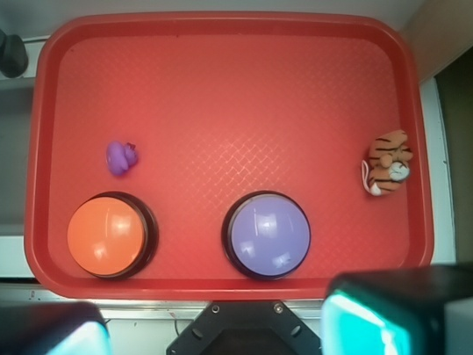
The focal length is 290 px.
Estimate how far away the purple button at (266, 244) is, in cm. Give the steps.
Physical span ~ 7.8 cm
Edge pixels: (266, 191), (266, 278)
Span in the image = 278 - 191 = 87 px
Distance from the camera = focal length * physical span / span in the image = 290 * 7.8 / 87 = 26.0 cm
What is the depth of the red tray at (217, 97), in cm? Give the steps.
Physical span ~ 40.1 cm
Edge pixels: (29, 156), (426, 156)
Span in the image = 426 - 29 = 397 px
Distance from the camera = focal length * physical span / span in the image = 290 * 40.1 / 397 = 29.3 cm
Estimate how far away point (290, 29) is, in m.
0.30
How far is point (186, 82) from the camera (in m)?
0.30
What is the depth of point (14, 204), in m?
0.29
